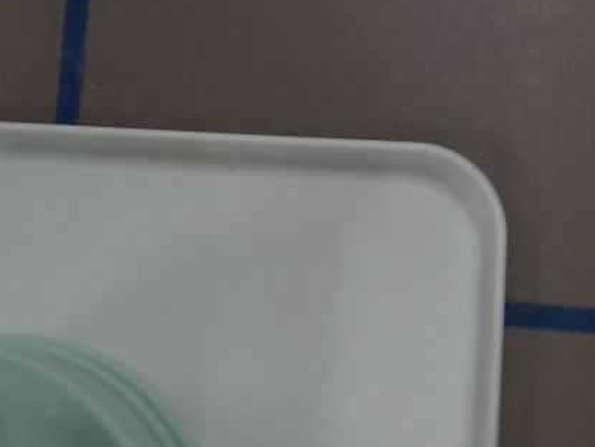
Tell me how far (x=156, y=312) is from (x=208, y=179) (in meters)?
0.06

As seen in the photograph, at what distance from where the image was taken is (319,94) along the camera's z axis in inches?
10.58

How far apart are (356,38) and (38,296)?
0.545ft

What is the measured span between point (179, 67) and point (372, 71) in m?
0.08

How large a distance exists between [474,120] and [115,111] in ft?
0.48

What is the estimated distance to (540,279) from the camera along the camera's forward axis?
0.26 metres

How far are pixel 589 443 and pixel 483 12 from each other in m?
0.17

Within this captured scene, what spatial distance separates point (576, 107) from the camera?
26.4 centimetres

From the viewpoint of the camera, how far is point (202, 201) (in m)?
0.27

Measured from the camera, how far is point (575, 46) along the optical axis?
0.27m

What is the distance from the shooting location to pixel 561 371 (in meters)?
0.26

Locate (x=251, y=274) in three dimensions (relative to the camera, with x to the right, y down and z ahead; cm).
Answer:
(-1.8, 2.0, 26.4)

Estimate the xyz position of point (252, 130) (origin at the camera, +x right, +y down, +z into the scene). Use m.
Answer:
(-0.018, -0.038, 0.269)

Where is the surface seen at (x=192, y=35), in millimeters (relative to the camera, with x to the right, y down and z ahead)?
(-44, -78, 273)

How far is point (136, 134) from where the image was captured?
0.26 meters

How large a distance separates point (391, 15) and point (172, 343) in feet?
0.52

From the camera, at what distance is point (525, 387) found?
0.26 metres

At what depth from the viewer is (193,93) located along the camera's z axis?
10.68 inches
